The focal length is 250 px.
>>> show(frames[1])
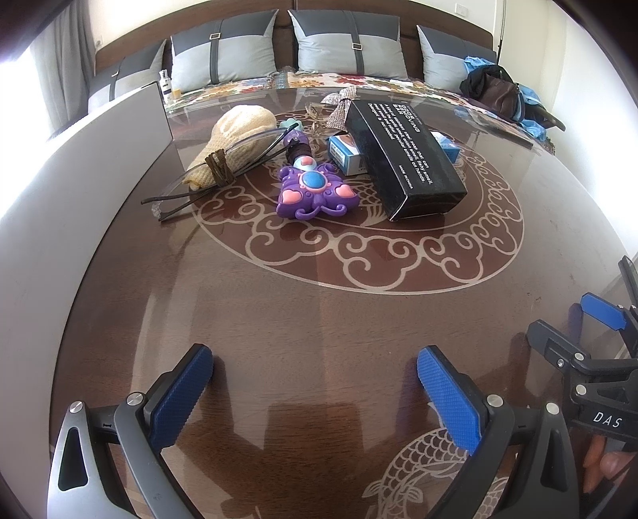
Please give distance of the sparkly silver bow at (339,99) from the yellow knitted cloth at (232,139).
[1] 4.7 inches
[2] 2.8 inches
[1] 4.7 inches
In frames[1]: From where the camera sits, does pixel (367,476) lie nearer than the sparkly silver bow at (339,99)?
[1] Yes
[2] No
[1] Yes
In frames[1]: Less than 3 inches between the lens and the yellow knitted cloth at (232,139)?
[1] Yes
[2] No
[2] No
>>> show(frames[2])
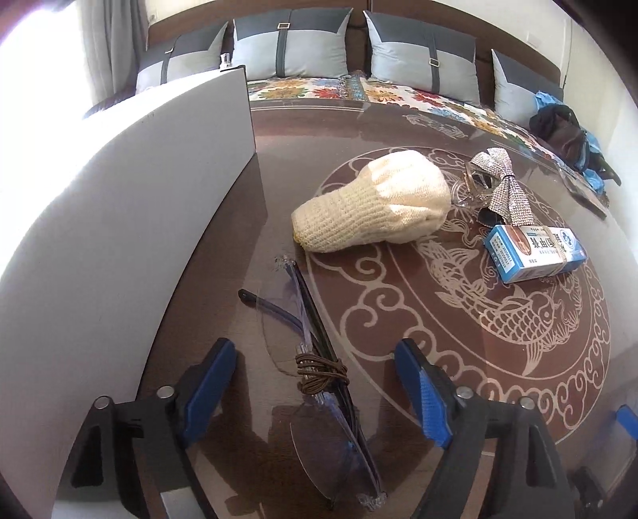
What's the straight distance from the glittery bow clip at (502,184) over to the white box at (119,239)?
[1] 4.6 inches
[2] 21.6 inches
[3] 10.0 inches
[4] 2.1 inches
[3] 10.0 inches
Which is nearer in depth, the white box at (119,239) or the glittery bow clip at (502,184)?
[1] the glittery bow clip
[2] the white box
[2] the white box
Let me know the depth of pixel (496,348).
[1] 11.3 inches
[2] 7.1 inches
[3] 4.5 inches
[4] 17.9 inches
[3] 4.5 inches
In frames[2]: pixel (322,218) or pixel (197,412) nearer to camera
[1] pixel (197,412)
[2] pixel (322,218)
[1] pixel (197,412)
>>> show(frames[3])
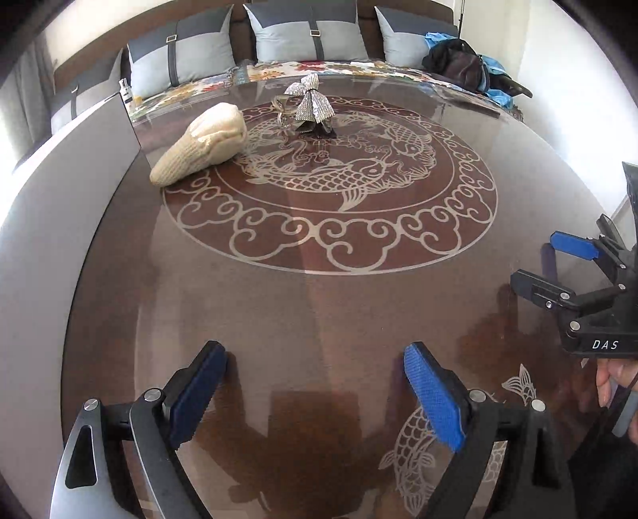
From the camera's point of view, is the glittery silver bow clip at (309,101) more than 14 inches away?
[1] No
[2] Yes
[1] No
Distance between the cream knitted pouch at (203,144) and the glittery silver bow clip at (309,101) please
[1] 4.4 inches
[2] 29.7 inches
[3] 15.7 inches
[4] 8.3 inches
[1] 4.4 inches
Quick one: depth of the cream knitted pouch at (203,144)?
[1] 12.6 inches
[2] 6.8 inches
[2] 6.8 inches
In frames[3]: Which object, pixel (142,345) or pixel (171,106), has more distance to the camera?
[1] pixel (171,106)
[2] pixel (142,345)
[1] pixel (171,106)
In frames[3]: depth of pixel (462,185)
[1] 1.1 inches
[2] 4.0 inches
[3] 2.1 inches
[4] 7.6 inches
[4] 7.6 inches
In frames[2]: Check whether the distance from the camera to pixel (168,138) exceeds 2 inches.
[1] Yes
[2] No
[1] Yes
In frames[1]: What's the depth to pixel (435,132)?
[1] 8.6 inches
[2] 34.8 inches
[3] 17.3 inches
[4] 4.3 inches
[1] 8.6 inches
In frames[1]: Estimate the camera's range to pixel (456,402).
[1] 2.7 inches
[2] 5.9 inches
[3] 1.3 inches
[1] 2.7 inches
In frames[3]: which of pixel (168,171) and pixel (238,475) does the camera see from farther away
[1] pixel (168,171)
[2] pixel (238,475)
[1] pixel (168,171)
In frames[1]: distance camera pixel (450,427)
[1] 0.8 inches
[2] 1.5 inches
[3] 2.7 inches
[3] 2.7 inches
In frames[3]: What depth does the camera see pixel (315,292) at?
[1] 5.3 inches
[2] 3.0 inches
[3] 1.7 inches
[1] 5.3 inches
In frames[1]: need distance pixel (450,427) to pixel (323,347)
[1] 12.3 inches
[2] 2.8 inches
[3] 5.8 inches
[2] 2.8 inches
